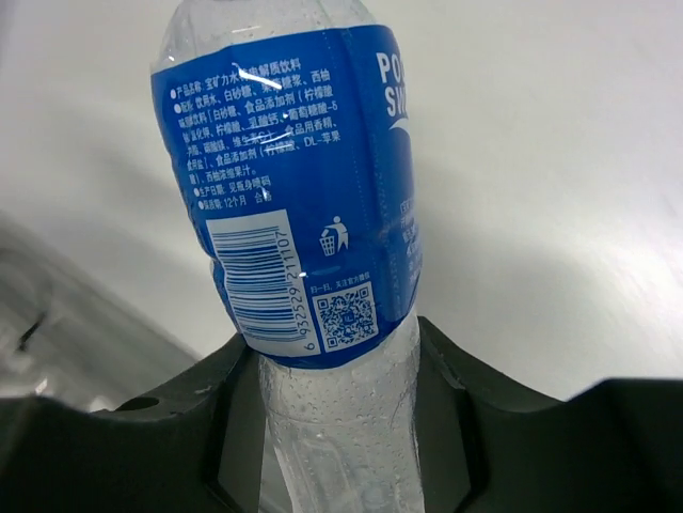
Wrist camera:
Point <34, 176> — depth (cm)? About 42.6 centimeters
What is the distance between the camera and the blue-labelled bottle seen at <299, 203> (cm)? About 8.7 centimeters
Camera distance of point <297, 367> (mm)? About 100 millimeters
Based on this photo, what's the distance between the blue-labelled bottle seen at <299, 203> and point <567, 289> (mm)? About 170 millimeters
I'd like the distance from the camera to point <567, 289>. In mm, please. About 206 millimeters
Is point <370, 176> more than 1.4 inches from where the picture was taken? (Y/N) Y
